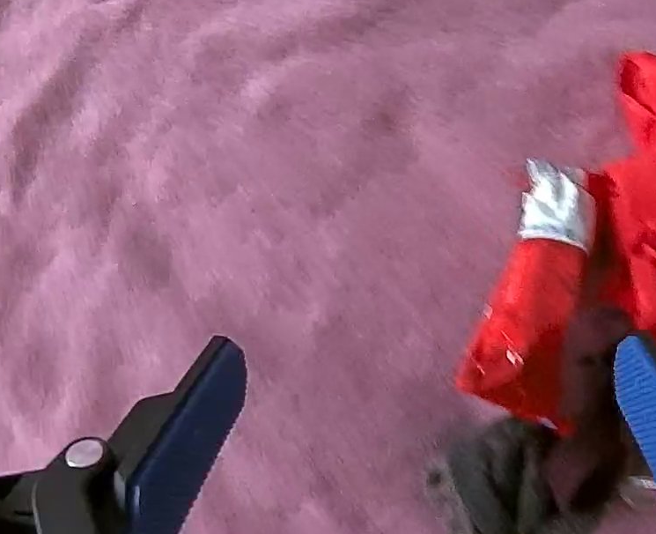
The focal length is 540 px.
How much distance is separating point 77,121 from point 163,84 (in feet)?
0.134

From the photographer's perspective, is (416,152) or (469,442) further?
(416,152)

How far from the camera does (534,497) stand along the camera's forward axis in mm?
154

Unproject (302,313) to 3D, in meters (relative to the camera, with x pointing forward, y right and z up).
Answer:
(0.204, -0.010, -0.017)

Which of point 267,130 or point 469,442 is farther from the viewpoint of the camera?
point 267,130

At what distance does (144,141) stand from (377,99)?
9.5 centimetres

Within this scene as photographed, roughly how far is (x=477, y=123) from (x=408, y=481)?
0.147 metres

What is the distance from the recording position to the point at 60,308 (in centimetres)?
20.1

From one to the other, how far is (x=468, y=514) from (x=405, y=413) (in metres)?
0.051

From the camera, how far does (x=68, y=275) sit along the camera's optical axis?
7.95 inches

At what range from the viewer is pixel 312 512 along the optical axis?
0.201 metres

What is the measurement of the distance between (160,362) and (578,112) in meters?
0.201

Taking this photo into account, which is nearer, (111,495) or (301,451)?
(111,495)

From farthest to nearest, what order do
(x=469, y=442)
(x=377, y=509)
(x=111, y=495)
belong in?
(x=377, y=509), (x=469, y=442), (x=111, y=495)

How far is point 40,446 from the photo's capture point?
0.199 meters

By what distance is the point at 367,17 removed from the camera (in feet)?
0.681

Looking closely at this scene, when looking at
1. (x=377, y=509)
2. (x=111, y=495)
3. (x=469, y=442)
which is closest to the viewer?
(x=111, y=495)

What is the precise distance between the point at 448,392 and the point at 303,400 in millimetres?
56

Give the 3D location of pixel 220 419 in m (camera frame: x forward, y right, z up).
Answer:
(0.110, -0.023, -0.032)

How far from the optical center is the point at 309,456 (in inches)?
7.93

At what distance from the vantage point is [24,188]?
20.2 centimetres

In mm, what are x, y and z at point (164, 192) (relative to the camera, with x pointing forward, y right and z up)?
(205, -65, 27)

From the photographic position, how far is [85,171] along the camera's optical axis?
0.204 m
